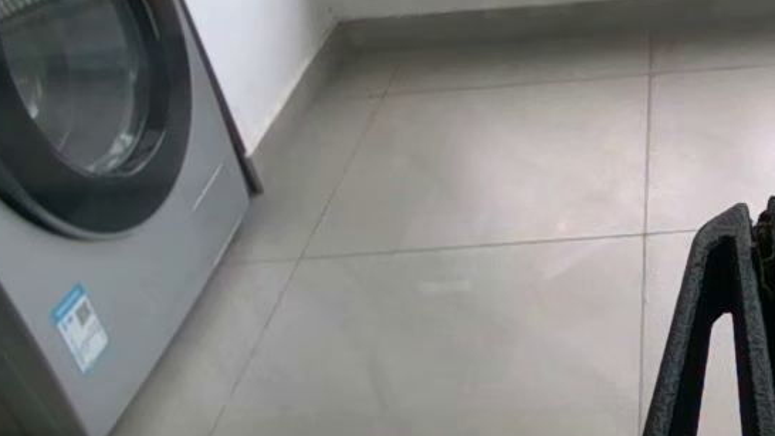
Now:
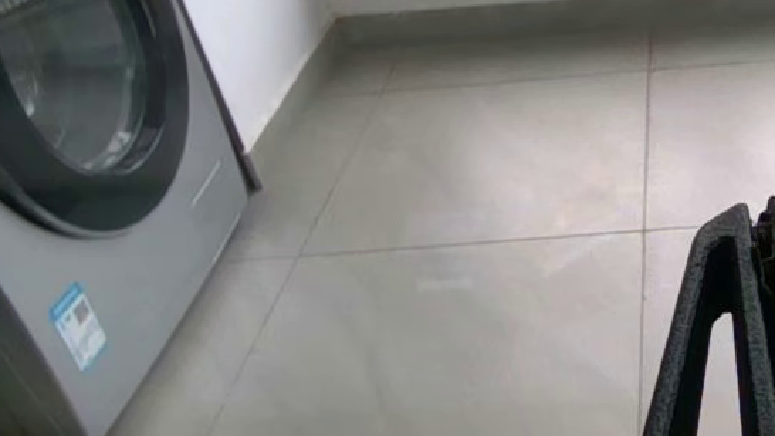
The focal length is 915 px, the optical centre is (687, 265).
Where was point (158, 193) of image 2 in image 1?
[160, 196]
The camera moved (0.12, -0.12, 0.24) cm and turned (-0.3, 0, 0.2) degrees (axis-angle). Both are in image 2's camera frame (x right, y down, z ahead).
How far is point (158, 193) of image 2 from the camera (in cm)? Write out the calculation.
In image 1: (160, 196)
Lens distortion: small
With the camera's turn undone = (160, 196) rotated by (0.3, 0, -0.2) degrees = (160, 193)
Disparity in x = 160 - 158 = 2 px, too small to triangulate
Estimated depth ~ 128.4 cm
